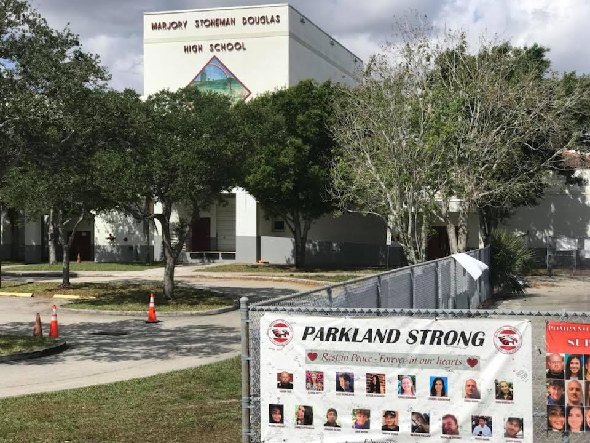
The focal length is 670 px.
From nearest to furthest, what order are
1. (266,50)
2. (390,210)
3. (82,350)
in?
(82,350)
(390,210)
(266,50)

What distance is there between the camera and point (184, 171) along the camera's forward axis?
20.8 metres

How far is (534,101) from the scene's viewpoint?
28.8 metres

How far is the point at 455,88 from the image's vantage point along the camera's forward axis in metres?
27.0

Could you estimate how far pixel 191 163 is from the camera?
67.3ft

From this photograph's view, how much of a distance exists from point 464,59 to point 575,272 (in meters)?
17.5

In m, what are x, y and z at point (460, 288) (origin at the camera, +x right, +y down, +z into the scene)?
(4.70, 1.92, 19.12)

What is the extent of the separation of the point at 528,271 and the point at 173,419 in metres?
33.3

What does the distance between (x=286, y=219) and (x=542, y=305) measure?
20.0 metres

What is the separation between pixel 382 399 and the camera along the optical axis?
6.36 metres

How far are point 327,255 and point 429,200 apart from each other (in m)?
28.0

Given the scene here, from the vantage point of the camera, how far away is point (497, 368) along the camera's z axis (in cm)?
612

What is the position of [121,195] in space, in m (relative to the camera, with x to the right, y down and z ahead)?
(-5.37, -0.79, 20.86)

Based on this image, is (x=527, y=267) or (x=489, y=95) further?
(x=527, y=267)

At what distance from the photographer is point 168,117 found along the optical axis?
21484 mm

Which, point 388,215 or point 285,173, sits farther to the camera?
point 285,173

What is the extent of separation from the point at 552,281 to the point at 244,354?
30.5 meters

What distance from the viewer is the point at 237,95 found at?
45.7m

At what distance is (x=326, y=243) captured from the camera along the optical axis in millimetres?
48719

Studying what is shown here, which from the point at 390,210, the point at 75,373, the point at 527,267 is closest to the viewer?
the point at 75,373

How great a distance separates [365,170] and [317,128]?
1673 centimetres

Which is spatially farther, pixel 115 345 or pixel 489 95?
pixel 489 95

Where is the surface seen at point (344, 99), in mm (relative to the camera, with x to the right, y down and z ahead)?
(2165, -5339, 29391)
